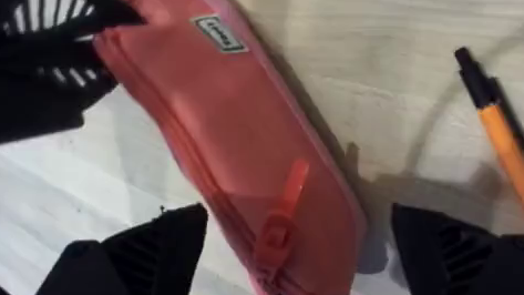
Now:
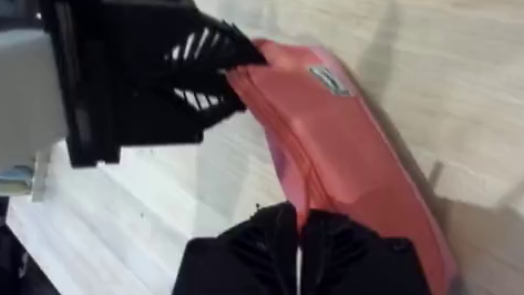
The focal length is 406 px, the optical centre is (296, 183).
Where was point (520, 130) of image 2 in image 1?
[431, 36]
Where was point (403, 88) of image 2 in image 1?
[305, 14]
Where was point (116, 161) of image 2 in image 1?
out of view
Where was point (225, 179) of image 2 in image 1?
[149, 155]
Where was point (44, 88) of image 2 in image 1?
out of view
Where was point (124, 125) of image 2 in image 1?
out of view
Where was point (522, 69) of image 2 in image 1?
out of view
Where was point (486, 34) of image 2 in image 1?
out of view
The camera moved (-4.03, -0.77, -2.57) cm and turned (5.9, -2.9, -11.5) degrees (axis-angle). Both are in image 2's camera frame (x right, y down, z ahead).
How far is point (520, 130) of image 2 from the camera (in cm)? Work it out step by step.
In image 1: (431, 36)
Lens distortion: small
Without the rotation = (431, 36) rotated by (-5.9, 2.9, 11.5) degrees = (472, 110)
Disparity in x = 472 − 520 = -48 px
Pixels from centre = 472 − 296 = 176 px
Depth = (focal length × move right − pixels from centre × move ahead) / disparity = (406 × (-4.03) − 176 × (-2.57)) / (-48) = (-1636.18 − (-452.32)) / (-48) = -1183.86 / (-48) = 24.7 cm
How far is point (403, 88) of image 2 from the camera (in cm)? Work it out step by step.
In image 1: (305, 14)
Lens distortion: small
Without the rotation = (305, 14) rotated by (-5.9, 2.9, 11.5) degrees = (353, 67)
Disparity in x = 353 − 403 = -50 px
Pixels from centre = 353 − 296 = 57 px
Depth = (focal length × move right − pixels from centre × move ahead) / disparity = (406 × (-4.03) − 57 × (-2.57)) / (-50) = (-1636.18 − (-146.49)) / (-50) = -1489.69 / (-50) = 29.8 cm
